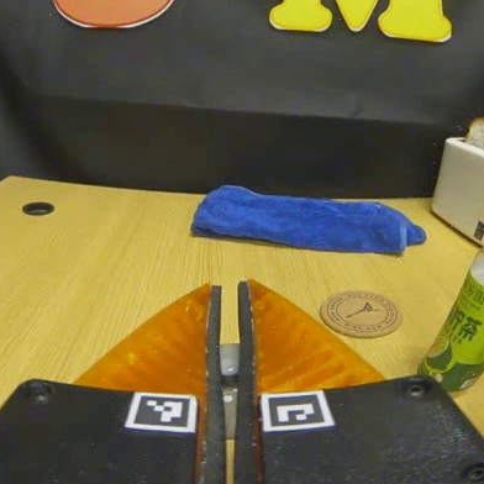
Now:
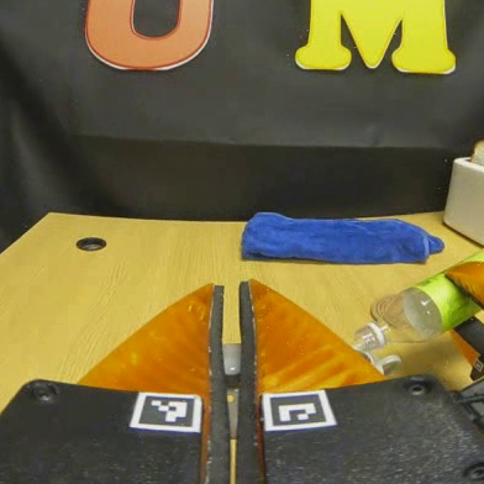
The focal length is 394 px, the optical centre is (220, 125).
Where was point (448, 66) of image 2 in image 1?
[443, 33]
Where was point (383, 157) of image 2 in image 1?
[364, 130]
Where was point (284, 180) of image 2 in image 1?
[252, 151]
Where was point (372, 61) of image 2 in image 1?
[355, 23]
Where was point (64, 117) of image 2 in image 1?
[28, 79]
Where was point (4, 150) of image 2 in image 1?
out of view
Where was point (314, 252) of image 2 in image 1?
[270, 231]
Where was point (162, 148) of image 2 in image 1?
[122, 112]
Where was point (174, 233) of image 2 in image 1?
[128, 203]
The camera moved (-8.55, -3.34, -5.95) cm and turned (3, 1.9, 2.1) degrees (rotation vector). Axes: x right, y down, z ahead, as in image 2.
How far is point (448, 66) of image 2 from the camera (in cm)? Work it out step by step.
Match in image 1: (443, 33)
Lens distortion: too large to triangulate
Estimated depth ≈ 68.6 cm
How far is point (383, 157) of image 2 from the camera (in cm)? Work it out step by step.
Match in image 1: (364, 130)
Lens distortion: too large to triangulate
Estimated depth ≈ 70.1 cm
